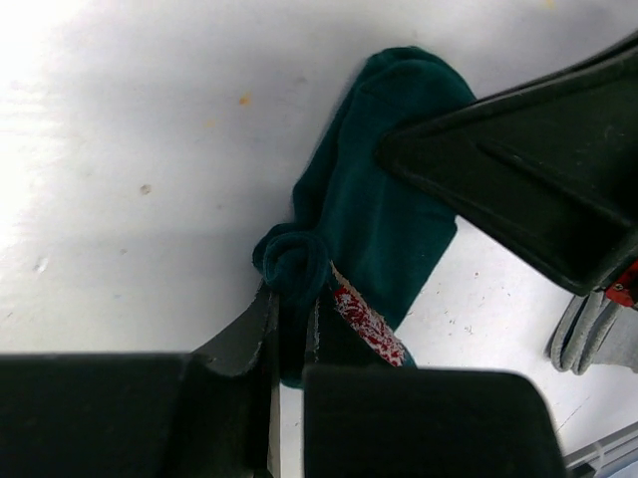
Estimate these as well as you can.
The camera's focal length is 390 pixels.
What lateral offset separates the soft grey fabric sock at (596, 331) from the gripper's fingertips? Right 216 millimetres.
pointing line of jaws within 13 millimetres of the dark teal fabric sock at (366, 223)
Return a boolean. False
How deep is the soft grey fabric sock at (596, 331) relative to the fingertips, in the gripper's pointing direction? 55 millimetres.
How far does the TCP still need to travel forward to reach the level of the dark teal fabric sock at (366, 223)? 22 millimetres.
